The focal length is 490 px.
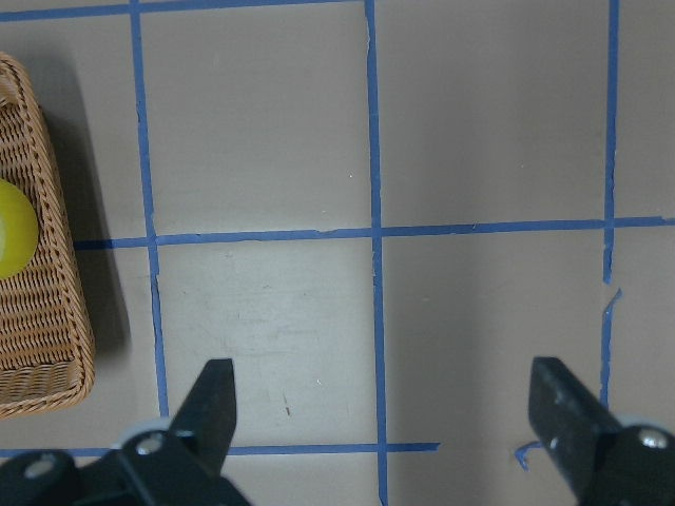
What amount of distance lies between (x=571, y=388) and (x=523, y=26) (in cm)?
45.3

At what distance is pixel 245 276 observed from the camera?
0.518 m

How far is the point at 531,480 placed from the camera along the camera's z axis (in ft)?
1.762

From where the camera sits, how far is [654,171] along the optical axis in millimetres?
493

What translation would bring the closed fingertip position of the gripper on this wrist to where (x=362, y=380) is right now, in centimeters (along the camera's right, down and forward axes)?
(0.6, 9.9, 36.9)

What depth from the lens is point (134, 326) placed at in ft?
1.734

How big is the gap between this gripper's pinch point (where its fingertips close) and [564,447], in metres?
0.058

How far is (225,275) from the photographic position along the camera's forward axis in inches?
20.43

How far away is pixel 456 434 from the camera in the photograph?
1.748 ft

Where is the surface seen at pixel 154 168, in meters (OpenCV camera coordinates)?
(-0.197, -0.085, 0.507)

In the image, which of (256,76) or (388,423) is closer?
(256,76)

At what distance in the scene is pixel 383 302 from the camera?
0.517 metres

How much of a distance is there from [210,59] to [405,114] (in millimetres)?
202

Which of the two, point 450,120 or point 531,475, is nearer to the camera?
point 450,120

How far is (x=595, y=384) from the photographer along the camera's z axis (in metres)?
0.522

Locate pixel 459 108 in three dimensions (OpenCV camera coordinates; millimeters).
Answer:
(112, -143, 491)

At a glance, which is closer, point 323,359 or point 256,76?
point 256,76

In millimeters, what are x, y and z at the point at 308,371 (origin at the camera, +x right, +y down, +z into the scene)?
(-40, 129, 529)

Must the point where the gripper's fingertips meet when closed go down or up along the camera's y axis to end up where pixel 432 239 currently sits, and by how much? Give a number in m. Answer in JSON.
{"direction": "up", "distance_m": 0.050}

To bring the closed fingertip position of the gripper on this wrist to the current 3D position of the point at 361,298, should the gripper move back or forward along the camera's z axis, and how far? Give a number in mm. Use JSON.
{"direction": "forward", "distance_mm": 358}

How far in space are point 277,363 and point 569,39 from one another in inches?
17.30

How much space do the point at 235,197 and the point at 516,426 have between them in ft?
1.262

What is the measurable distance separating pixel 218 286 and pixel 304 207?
4.86 inches

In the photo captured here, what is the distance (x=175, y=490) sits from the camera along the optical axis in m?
0.080

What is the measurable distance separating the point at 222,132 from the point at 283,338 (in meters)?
0.224
